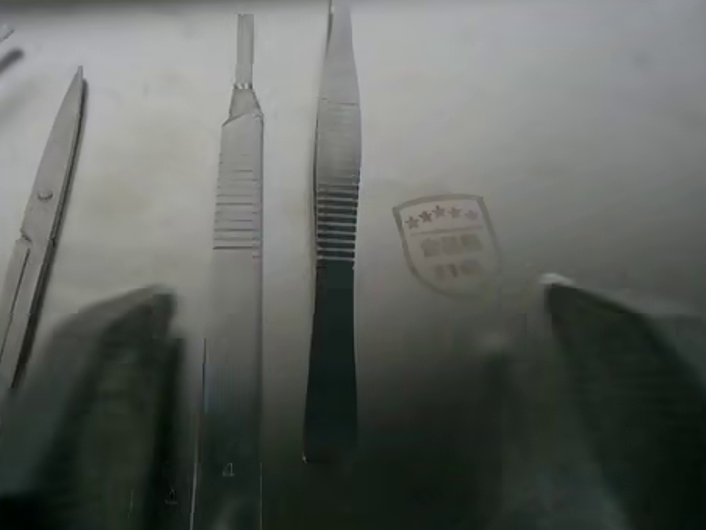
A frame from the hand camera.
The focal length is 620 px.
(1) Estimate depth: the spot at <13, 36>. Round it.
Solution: 14 cm
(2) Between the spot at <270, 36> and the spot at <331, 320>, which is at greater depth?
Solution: the spot at <270, 36>
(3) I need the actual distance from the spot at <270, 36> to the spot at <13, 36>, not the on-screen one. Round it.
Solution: 6 cm
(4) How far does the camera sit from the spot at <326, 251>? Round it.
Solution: 12 cm
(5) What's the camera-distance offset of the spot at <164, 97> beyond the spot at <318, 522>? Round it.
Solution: 4 cm
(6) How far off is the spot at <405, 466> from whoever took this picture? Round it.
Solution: 10 cm
